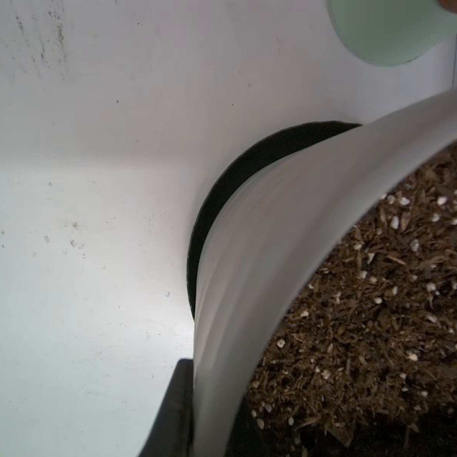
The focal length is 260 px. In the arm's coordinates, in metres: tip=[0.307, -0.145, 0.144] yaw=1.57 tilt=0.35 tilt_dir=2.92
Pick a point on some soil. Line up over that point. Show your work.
Soil: pixel (399, 357)
Going straight down, the gripper lands at: (195, 266)
Offset right in the picture ≈ 0.107 m
Offset up in the picture ≈ -0.022 m
Picture right, in the arm's axes = (cos(yaw), sin(yaw)) = (cos(1.57), sin(1.57)) = (0.001, 1.000)
Picture up, in the arm's axes = (-sin(yaw), cos(yaw)) = (-1.000, 0.001)
Move = offset right × picture right + offset up × picture up = 0.107 × (0.001, 1.000) + (-0.022) × (-1.000, 0.001) = (0.022, 0.107) m
New position = tip + move = (0.307, -0.145) + (0.022, 0.107) = (0.329, -0.038) m
Distance to move = √(0.022² + 0.107²) = 0.109 m
Already lined up (within 0.02 m)? 0.109 ≥ 0.02, so no
